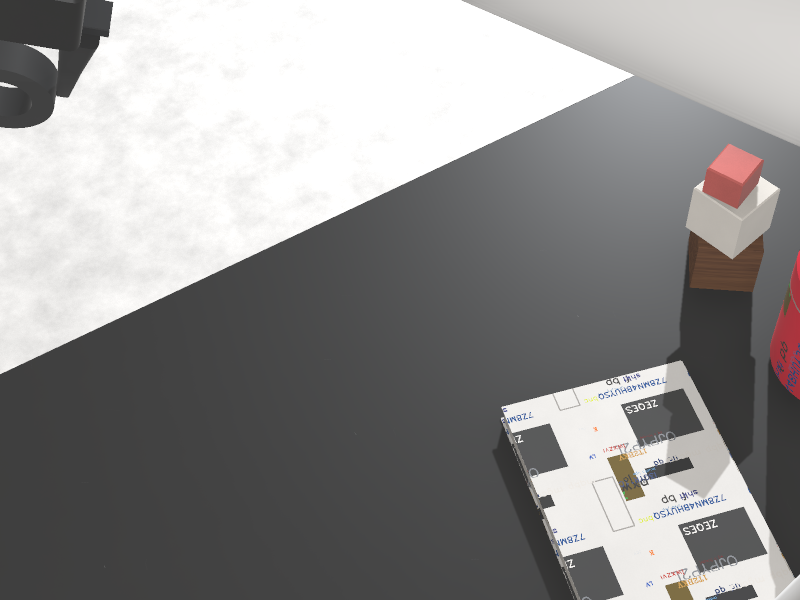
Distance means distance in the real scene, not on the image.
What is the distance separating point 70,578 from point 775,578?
0.42 metres

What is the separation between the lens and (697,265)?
0.98m

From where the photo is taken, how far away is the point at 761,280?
1002mm

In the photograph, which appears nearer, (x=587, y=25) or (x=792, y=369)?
(x=587, y=25)

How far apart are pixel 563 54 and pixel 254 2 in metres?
0.52

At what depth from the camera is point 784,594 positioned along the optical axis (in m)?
0.40

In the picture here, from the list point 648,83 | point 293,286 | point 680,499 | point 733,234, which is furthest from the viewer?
point 648,83

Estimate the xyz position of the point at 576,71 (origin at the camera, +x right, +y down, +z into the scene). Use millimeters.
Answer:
(275, -356, 2231)

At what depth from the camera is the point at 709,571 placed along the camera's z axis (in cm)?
84.8

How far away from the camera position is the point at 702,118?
1102 mm

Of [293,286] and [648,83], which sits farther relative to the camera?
[648,83]

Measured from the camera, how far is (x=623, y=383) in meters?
0.93

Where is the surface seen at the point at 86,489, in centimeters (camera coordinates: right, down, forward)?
(-19.9, 12.0, 90.7)

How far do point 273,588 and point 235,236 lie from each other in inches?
47.64

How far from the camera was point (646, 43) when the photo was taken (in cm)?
30.5

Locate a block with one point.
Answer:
(732, 176)

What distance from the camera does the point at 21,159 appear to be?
213.4 centimetres

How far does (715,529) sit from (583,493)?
8.2 centimetres
